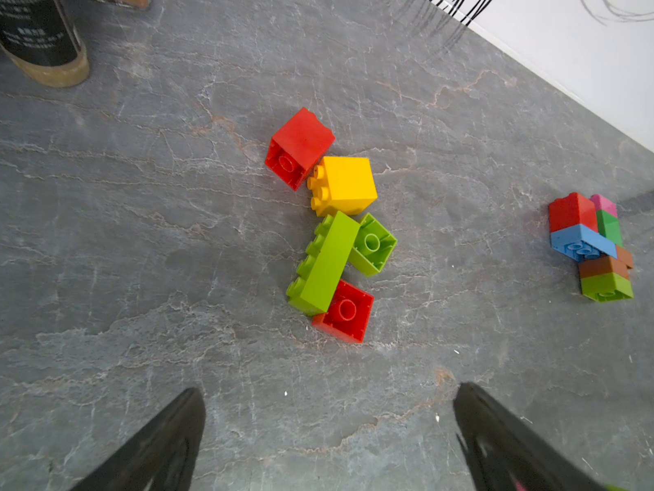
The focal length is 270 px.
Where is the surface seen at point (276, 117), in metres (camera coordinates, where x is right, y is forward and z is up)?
(-0.043, 0.229, 0.100)

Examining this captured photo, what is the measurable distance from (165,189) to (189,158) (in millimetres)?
27

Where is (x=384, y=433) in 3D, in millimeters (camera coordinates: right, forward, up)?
(40, 194, -125)

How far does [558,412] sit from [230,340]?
31.3 cm

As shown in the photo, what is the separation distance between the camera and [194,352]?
0.164 metres

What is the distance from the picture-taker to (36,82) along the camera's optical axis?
0.168m

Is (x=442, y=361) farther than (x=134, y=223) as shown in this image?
Yes

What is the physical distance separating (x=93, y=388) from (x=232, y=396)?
71mm

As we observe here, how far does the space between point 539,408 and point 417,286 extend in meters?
0.164

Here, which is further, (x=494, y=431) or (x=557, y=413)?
(x=557, y=413)

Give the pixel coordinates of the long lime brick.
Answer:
(325, 263)

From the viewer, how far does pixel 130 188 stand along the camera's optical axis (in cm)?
17.4

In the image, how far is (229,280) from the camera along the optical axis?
182 mm

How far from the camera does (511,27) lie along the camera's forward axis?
389 millimetres

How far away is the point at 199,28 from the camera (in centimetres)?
22.3

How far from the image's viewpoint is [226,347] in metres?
0.171

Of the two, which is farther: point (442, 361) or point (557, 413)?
point (557, 413)

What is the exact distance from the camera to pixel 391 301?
0.225m
